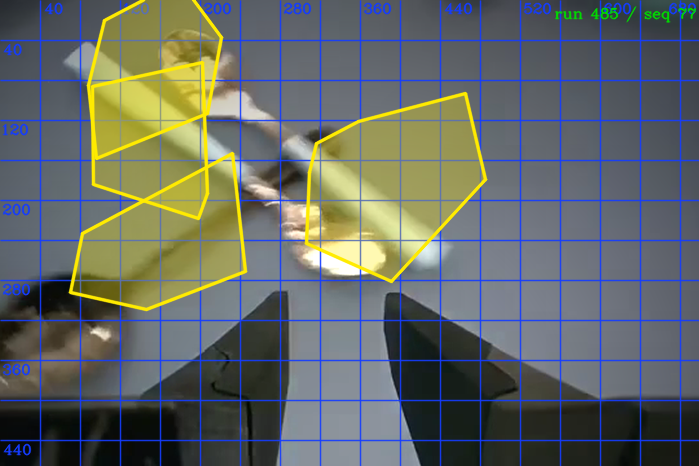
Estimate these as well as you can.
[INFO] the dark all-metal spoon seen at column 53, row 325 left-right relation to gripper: left
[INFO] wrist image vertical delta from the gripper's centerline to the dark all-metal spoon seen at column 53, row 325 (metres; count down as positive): +0.026
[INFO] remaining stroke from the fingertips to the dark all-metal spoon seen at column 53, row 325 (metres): 0.034
